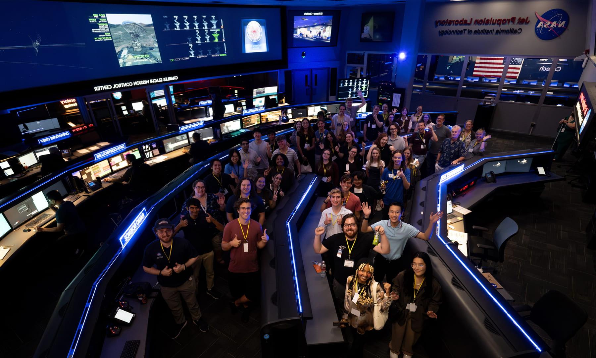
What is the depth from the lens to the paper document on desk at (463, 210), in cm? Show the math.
Opposite edges: (453, 205), (470, 212)
Real size across the view ~ 27.0 cm
Size in the image = sqrt((470 - 453)**2 + (212 - 205)**2) = 18 px
Focal length ~ 290 px
Distance = focal length * real size / size in the image = 290 * 27.0 / 18 = 435.0 cm
